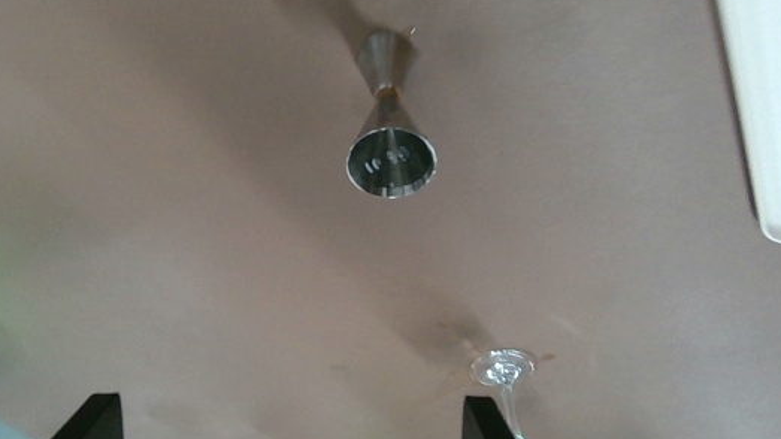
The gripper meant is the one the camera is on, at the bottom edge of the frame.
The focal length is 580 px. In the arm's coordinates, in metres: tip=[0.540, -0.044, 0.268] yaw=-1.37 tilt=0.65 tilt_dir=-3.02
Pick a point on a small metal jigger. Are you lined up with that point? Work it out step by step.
Small metal jigger: at (387, 132)
Spot straight below the gripper: (333, 16)
Error right in the image: about 0.033 m
Error up in the image: about -0.014 m
Image right, in the arm's axes = (cos(yaw), sin(yaw)) = (cos(-1.37), sin(-1.37)) = (0.199, -0.980)
Image up, in the arm's axes = (-sin(yaw), cos(yaw)) = (0.980, 0.199)
Move = error right * image right + error up * image up = 0.033 * (0.199, -0.980) + (-0.014) * (0.980, 0.199) = (-0.007, -0.035) m
Target = tip + move = (0.540, -0.044) + (-0.007, -0.035) = (0.533, -0.079) m
Distance to move = sqrt((-0.007)^2 + (-0.035)^2) = 0.036 m
Lined up (within 0.02 m)? 0.036 >= 0.02, so no
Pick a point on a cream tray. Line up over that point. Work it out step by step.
Cream tray: at (766, 54)
Spot straight below the gripper: (333, 16)
Error right in the image: about 0.281 m
Error up in the image: about -0.023 m
Image right, in the arm's axes = (cos(yaw), sin(yaw)) = (cos(-1.37), sin(-1.37)) = (0.199, -0.980)
Image up, in the arm's axes = (-sin(yaw), cos(yaw)) = (0.980, 0.199)
Move = error right * image right + error up * image up = 0.281 * (0.199, -0.980) + (-0.023) * (0.980, 0.199) = (0.033, -0.280) m
Target = tip + move = (0.540, -0.044) + (0.033, -0.280) = (0.573, -0.324) m
Distance to move = sqrt(0.033^2 + (-0.280)^2) = 0.282 m
Lined up already (within 0.02 m)? 0.282 >= 0.02, so no
